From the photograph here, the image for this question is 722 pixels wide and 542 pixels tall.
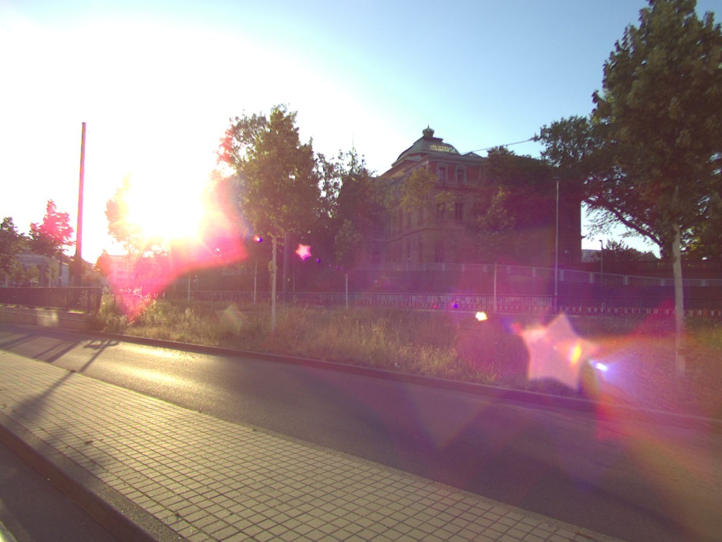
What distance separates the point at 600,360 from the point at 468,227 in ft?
168

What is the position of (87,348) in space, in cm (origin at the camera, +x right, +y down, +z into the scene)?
(-725, 200, 1267)

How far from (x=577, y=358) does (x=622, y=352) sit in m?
1.53

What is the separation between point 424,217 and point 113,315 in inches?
2021

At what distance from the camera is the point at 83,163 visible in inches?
985

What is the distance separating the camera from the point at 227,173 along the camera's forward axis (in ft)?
197

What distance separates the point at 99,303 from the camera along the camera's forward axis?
18262 millimetres

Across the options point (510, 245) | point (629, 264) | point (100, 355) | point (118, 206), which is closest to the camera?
point (100, 355)

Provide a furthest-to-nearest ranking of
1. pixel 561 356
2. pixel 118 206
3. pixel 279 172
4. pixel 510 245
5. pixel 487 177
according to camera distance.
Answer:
pixel 487 177 → pixel 510 245 → pixel 118 206 → pixel 279 172 → pixel 561 356

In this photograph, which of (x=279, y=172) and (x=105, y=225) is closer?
(x=279, y=172)

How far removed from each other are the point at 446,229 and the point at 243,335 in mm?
43422

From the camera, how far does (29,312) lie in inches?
900

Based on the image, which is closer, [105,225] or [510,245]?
[105,225]

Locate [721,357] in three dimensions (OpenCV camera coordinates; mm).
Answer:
(6407, 1484, 8653)

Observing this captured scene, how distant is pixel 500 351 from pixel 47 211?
27.7 metres

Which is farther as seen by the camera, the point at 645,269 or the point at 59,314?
the point at 645,269

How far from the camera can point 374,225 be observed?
50314 millimetres

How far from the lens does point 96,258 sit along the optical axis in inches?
2248

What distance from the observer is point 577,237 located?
7312cm

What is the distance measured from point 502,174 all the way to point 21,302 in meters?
46.9

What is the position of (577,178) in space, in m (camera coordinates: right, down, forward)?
(24.01, -9.94, 53.64)

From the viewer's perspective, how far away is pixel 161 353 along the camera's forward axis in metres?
11.6

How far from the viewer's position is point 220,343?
12554 millimetres
